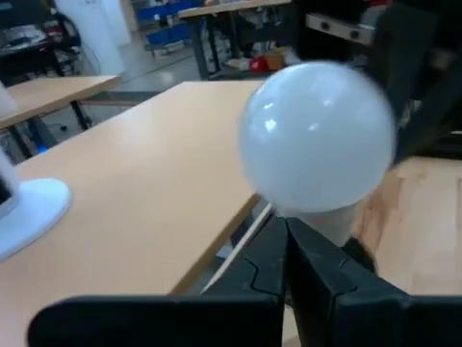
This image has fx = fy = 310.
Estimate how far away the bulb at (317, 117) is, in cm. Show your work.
True size ≈ 6.4 cm
Endpoints: (317, 62), (317, 211)
Size in the image = 211 - 62 = 149 px
Depth = focal length × true size / size in the image = 310 × 6.4 / 149 = 13.3 cm
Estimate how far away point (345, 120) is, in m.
0.125
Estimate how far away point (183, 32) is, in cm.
513.2
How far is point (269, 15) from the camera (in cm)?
281.7
